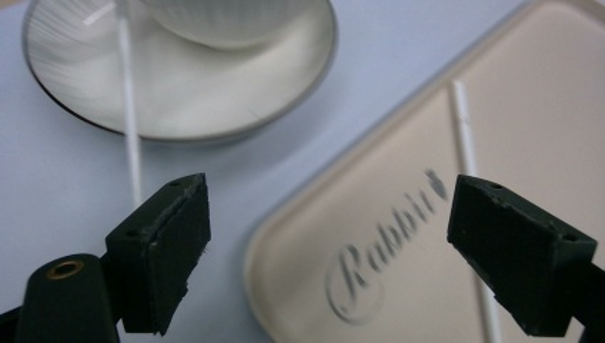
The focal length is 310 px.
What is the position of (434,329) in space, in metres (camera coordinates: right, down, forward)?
(0.066, 0.079, 0.155)

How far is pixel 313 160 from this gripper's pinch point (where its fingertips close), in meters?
0.080

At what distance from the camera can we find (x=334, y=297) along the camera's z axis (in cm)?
15.7

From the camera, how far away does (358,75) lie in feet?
0.747

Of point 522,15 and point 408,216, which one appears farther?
point 522,15

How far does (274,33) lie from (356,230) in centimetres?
12.5

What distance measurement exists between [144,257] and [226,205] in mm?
113

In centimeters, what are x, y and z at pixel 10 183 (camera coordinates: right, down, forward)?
(-16.0, 0.6, 16.8)

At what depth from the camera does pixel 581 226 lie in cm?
18.8

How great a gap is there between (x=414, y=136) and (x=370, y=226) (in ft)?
0.235

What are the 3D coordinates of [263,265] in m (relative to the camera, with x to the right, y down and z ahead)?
(-0.020, 0.048, 0.159)

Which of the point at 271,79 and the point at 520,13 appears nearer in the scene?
the point at 271,79

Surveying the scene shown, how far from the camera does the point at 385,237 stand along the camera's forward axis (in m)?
0.173

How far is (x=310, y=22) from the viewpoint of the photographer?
217 millimetres

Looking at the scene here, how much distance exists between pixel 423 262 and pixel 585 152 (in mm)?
152

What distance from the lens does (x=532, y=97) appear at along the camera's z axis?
0.231 m

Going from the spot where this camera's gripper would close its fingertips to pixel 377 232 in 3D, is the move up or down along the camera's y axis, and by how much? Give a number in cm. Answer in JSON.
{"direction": "down", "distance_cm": 2.7}

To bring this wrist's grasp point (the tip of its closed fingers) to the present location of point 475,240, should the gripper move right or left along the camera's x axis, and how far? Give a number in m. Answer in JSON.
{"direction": "right", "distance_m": 0.039}

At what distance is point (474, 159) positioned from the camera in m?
0.202

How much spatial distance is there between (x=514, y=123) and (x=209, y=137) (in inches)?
8.18

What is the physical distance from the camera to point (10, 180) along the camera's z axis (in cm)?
16.9

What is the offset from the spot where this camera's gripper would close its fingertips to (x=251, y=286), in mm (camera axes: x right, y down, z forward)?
(-34, 48, 35)

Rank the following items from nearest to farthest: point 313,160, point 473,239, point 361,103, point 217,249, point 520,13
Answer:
point 473,239 < point 217,249 < point 313,160 < point 361,103 < point 520,13

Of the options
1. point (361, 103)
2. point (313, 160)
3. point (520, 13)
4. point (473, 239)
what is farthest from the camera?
point (520, 13)

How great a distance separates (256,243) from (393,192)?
8.6 cm

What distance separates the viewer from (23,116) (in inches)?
7.31

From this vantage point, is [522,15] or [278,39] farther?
[522,15]
